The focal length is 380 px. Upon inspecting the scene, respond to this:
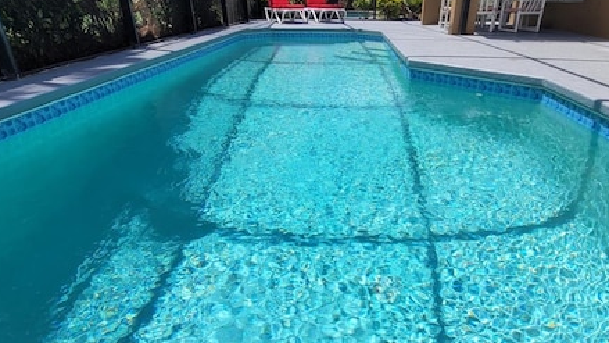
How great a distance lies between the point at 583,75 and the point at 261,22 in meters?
8.71

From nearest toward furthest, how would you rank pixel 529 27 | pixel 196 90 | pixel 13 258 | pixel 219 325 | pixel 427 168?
pixel 219 325 → pixel 13 258 → pixel 427 168 → pixel 196 90 → pixel 529 27

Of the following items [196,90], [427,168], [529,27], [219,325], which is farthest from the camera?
[529,27]

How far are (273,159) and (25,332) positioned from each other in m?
1.88

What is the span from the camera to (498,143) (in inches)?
129

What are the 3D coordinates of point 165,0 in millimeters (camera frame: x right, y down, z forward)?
(-2680, -3340, 7634)

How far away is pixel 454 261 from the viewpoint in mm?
1910

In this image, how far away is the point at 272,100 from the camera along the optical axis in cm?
463

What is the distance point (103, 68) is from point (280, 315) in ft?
13.9

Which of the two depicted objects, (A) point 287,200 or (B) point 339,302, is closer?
(B) point 339,302

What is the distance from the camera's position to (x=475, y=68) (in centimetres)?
439

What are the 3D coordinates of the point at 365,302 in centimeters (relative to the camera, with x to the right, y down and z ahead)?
(28, 59, 172)

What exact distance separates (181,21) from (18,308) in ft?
24.9

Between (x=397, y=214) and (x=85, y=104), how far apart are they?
12.0ft

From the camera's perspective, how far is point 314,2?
10655 mm

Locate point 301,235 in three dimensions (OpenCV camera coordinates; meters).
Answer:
(-0.01, 0.36, 2.19)

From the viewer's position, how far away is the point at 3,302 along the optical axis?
5.93 ft

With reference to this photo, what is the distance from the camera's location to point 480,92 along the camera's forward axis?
177 inches

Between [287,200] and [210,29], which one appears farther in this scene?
[210,29]

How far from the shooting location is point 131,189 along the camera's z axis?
9.03 feet

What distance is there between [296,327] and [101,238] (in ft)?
4.20

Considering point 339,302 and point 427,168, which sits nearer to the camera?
point 339,302

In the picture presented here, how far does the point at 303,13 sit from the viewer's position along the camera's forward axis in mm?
10998
